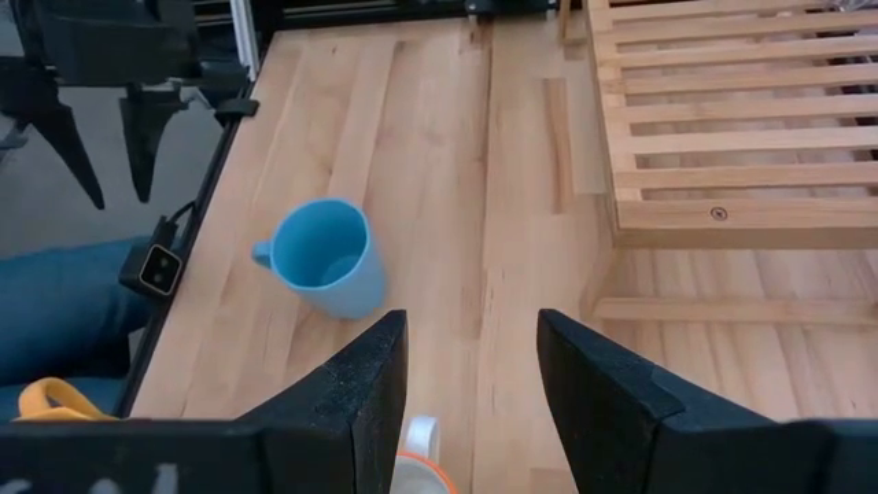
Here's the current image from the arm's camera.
Towing the mug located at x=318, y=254 and the handle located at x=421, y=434 away from the lens together, is the handle the trailing one?
Answer: yes
Dragging both straight at the camera, does the mug reach it after the handle?
Answer: yes
